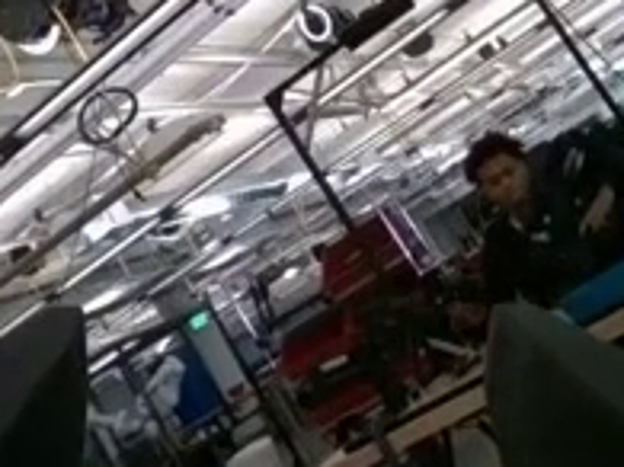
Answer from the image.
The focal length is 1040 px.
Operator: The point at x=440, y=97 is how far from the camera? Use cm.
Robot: 337.2 centimetres
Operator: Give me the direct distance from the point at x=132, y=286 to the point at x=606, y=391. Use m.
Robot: 3.704 metres
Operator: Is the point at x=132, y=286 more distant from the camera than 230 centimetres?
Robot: Yes
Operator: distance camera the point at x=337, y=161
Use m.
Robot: 3.398 metres
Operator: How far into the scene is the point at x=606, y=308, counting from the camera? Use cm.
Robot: 249.3 centimetres
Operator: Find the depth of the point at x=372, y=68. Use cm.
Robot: 326.4 centimetres
